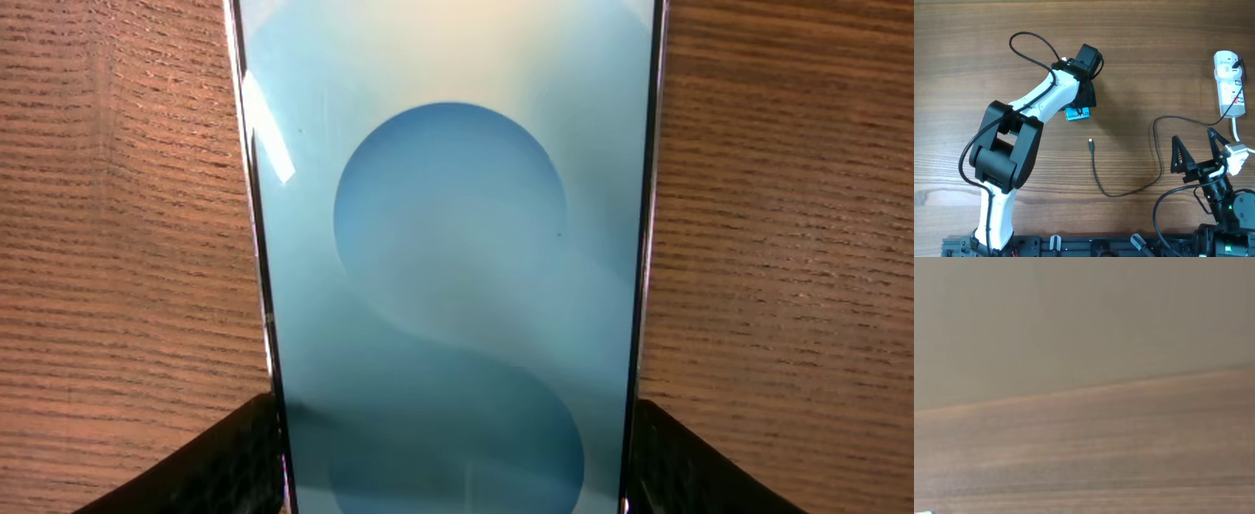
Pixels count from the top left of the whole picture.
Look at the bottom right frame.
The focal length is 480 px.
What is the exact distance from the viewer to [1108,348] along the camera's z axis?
2.072ft

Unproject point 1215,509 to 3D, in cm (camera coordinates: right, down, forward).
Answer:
(10.0, 9.6, 37.9)

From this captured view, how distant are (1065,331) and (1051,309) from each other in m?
0.03

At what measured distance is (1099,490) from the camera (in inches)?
17.29

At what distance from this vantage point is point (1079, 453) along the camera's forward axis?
1.658 feet

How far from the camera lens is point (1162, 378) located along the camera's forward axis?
2.049ft

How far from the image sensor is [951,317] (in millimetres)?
660

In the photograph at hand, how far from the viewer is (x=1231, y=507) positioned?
1.244 feet

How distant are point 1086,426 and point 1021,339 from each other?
168mm

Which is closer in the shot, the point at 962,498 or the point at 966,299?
the point at 962,498

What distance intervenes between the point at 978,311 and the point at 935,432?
0.573 ft

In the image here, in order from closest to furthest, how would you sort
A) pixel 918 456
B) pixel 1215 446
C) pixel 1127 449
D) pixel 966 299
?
pixel 1215 446
pixel 1127 449
pixel 918 456
pixel 966 299

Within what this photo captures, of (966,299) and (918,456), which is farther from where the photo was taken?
(966,299)

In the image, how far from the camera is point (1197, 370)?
24.35 inches

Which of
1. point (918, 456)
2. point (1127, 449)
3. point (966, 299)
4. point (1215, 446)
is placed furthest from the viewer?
point (966, 299)

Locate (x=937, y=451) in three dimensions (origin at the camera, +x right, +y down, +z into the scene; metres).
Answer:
(-0.185, 0.083, 0.591)

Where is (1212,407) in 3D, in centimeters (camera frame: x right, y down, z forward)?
(13.6, 2.4, 52.8)

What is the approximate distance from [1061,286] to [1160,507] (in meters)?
0.32

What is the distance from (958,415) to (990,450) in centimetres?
14.4

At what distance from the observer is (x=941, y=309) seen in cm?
65.8

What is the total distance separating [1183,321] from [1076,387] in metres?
0.17

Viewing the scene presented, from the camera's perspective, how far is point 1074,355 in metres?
0.64

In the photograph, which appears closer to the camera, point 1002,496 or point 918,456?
point 1002,496
